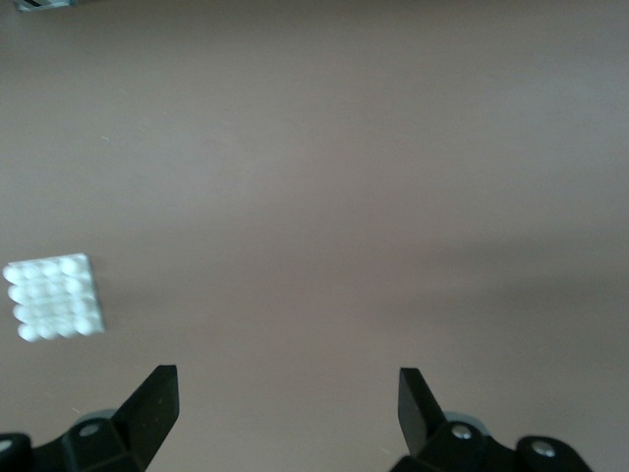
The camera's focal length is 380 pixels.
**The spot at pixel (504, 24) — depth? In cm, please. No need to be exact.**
About 50 cm.

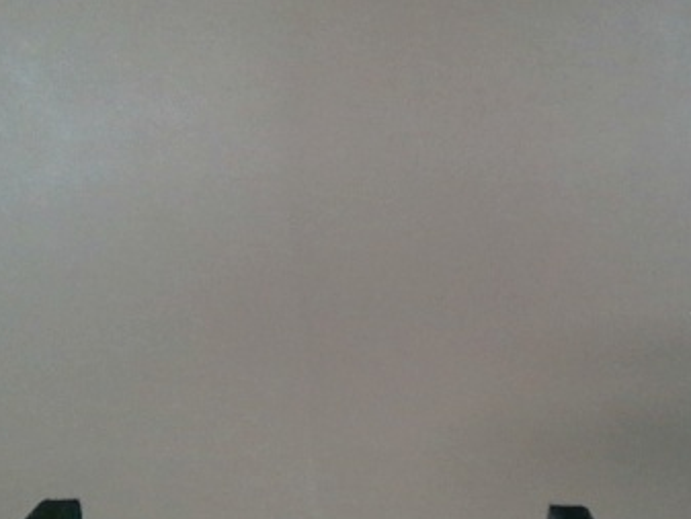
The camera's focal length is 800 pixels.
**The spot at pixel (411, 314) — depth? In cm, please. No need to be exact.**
About 61 cm.

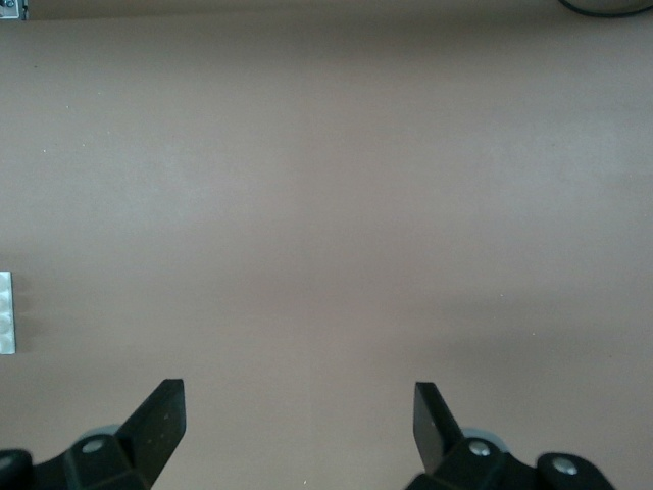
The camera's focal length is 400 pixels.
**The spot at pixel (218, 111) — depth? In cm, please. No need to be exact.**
About 59 cm.

